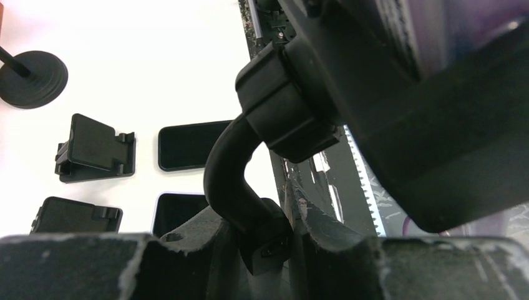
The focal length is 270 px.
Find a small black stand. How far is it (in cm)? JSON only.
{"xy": [96, 154], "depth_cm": 37.4}
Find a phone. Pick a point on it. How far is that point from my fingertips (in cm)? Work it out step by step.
Where the fingertips would meet: pixel (265, 184), depth ≈ 14.9 cm
Phone: pixel (186, 140), depth ≈ 44.2 cm
Ahead = object depth - fingertip depth = 44.2 - 14.9 = 29.3 cm
Right of the fingertips ≈ -13.4 cm
Down from the fingertips ≈ -3.5 cm
Straight-line distance = sqrt(ahead^2 + right^2 + down^2) = sqrt(29.3^2 + (-13.4)^2 + (-3.5)^2) = 32.4 cm
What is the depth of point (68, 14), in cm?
52.9
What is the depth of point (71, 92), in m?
0.475
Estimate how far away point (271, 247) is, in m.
0.099
